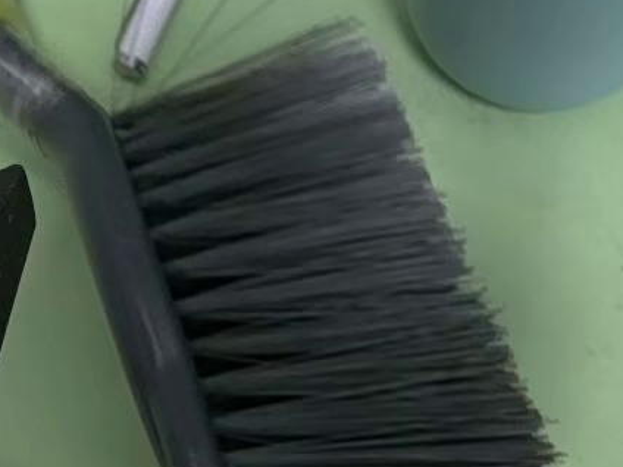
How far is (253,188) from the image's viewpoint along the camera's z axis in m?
0.196

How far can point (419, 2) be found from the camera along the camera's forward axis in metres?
0.227

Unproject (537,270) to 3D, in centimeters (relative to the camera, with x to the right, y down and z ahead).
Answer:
(5.4, 0.9, 22.8)

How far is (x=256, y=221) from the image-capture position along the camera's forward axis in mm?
191

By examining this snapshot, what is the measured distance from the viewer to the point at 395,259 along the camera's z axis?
183mm

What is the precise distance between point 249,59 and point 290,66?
36 millimetres

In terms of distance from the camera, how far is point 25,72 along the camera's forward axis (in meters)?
0.217

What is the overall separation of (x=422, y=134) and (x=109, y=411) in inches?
4.01

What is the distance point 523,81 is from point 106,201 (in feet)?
0.324

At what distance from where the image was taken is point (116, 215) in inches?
7.60

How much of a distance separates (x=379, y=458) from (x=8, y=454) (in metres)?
0.097

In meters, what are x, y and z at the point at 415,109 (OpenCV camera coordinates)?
(0.026, -0.032, 0.243)

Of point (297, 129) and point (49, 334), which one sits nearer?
point (297, 129)

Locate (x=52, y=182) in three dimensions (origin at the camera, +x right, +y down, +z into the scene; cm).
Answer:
(-6.5, -1.3, 23.9)

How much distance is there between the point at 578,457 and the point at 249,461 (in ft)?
0.273

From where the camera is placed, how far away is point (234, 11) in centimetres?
25.3

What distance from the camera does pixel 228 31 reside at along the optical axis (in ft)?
0.823

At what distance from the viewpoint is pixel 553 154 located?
23.8 centimetres
